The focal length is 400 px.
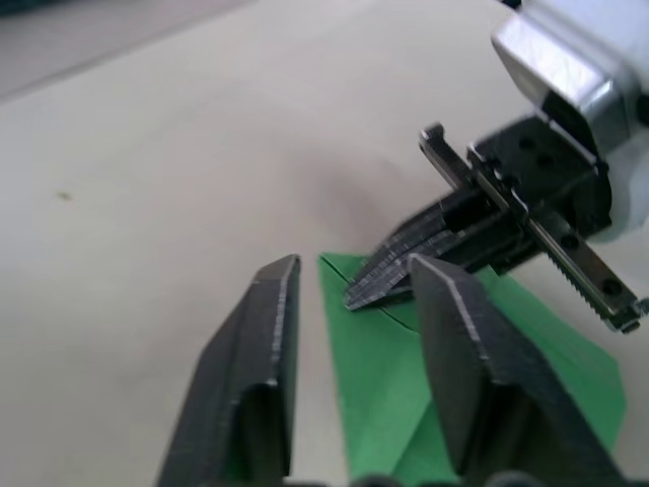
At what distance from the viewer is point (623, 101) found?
107 millimetres

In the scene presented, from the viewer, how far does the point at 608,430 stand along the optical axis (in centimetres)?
18.3

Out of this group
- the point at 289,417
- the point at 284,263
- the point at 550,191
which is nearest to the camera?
the point at 289,417

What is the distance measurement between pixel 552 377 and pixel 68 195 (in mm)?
205

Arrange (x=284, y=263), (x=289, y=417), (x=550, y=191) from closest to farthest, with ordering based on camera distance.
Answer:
(x=289, y=417) → (x=284, y=263) → (x=550, y=191)

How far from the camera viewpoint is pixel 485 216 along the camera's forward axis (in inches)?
6.51

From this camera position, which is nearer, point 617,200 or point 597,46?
point 597,46

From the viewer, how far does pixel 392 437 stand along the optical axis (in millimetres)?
146

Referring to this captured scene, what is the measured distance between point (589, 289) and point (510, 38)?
8.9 cm

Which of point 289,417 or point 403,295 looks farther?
point 403,295

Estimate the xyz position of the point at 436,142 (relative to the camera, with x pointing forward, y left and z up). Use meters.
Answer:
(0.171, -0.048, 0.043)

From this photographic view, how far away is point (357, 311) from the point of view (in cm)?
16.9

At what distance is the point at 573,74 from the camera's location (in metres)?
0.107

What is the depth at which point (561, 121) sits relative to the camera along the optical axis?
130 millimetres

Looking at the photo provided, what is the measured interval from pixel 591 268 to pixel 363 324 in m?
0.087

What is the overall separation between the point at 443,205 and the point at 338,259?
0.179 feet

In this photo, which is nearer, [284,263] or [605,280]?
[284,263]

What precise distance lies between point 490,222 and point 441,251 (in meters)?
0.022

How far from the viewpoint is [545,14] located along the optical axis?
110 mm

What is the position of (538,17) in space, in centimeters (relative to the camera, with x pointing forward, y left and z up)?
(11.2, -6.1, 6.4)

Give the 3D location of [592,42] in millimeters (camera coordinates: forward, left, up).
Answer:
(105, -71, 53)

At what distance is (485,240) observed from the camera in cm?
15.5

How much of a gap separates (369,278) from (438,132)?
0.071m
